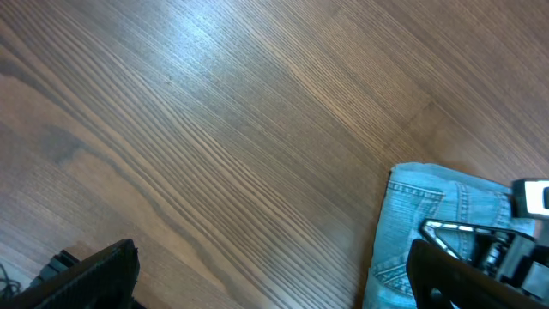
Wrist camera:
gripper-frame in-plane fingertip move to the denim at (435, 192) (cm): right by 18.9, then down by 11.1
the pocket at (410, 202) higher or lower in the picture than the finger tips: higher
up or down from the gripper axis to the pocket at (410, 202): down
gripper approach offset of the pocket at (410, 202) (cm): 20.1
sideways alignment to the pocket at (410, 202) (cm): right by 16.1
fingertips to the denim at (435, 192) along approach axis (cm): 20.3
